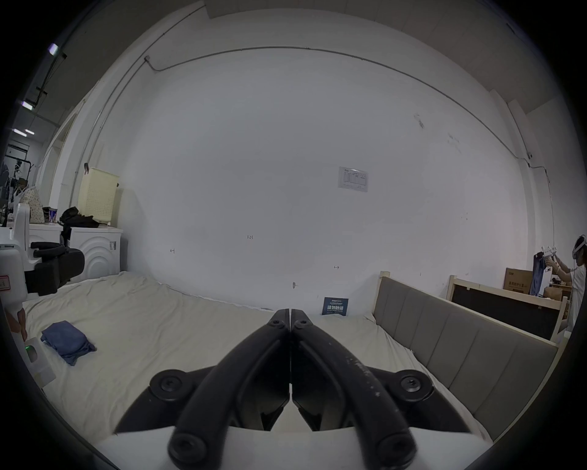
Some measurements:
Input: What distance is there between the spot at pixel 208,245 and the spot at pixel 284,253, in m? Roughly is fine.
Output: They're about 0.54 m apart.
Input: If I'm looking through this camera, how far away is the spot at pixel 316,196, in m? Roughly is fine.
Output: I'd estimate 1.16 m.
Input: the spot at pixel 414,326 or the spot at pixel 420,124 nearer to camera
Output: The spot at pixel 414,326 sits closer.
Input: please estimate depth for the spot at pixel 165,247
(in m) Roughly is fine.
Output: Looks like 1.15 m.
